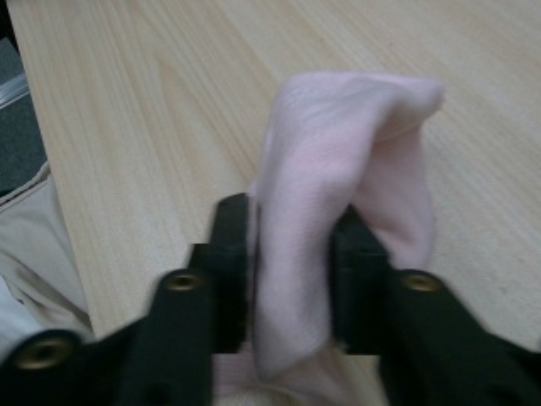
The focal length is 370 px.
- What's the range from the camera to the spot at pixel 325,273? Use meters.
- 0.082 m
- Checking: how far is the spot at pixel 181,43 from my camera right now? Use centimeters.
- 17.6 cm
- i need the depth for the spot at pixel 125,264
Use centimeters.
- 13.5 cm
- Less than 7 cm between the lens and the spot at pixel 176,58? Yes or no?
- no
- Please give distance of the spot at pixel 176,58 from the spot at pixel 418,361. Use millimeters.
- 163 mm
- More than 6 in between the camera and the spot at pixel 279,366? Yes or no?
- no
